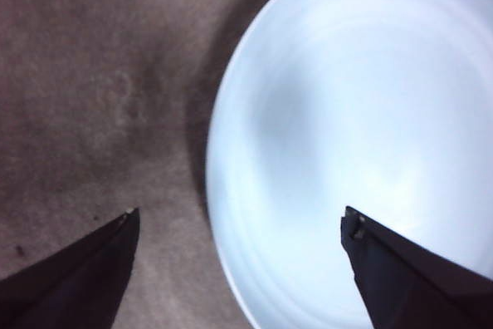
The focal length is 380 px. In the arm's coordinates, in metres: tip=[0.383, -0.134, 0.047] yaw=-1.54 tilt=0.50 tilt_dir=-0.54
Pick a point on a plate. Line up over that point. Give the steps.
Plate: pixel (359, 93)
Spot straight below the gripper: (222, 211)
Error right in the image ≈ 0.066 m
Error up in the image ≈ 0.053 m
Image right, in the arm's axes = (cos(yaw), sin(yaw)) = (cos(-1.54), sin(-1.54)) = (0.031, -1.000)
Image up, in the arm's axes = (-sin(yaw), cos(yaw)) = (1.000, 0.031)
Move = error right * image right + error up * image up = 0.066 * (0.031, -1.000) + 0.053 * (1.000, 0.031) = (0.055, -0.064) m
Target = tip + move = (0.383, -0.134) + (0.055, -0.064) = (0.438, -0.198) m
Length of the move = sqrt(0.055^2 + (-0.064)^2) = 0.084 m
Lined up already (within 0.02 m)? 0.084 >= 0.02, so no
